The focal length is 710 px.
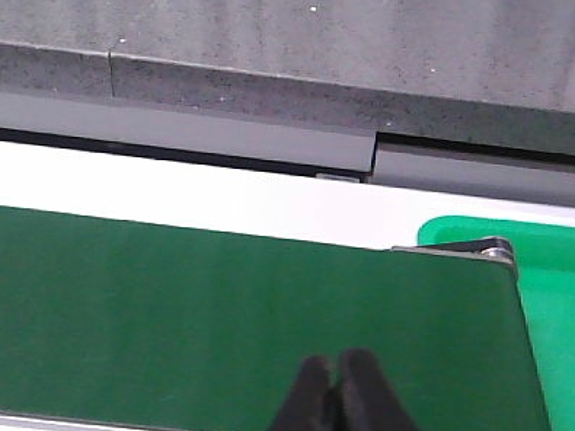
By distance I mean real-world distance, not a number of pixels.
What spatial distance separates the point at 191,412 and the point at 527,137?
14.61 inches

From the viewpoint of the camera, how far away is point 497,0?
2.511 ft

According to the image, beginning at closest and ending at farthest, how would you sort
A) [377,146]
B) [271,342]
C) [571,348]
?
[271,342] < [571,348] < [377,146]

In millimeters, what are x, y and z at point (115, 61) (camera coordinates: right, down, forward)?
(-134, -121, 575)

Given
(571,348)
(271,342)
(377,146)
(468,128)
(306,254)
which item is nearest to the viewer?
(271,342)

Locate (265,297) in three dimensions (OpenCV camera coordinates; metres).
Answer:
(-0.012, 0.046, 0.398)

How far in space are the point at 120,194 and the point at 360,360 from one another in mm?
498

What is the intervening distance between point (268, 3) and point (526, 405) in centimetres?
47.9

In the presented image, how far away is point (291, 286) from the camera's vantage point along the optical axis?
0.407m

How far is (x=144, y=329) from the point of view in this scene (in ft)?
1.223

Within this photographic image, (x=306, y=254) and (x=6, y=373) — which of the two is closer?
(x=6, y=373)

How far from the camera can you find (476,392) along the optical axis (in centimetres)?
35.1

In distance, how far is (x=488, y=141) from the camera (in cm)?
57.8

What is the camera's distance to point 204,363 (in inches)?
14.04

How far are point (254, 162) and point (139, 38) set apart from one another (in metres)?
0.139

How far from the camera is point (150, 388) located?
34.3 centimetres

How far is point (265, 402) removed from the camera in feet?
1.116

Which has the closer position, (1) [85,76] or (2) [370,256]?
(2) [370,256]

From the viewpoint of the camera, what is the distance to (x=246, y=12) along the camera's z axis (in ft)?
2.207

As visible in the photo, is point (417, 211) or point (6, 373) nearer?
point (6, 373)

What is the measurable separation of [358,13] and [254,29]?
0.117 meters

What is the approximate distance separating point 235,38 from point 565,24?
34.8 centimetres

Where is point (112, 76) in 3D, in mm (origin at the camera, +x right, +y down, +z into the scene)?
(-139, -111, 582)
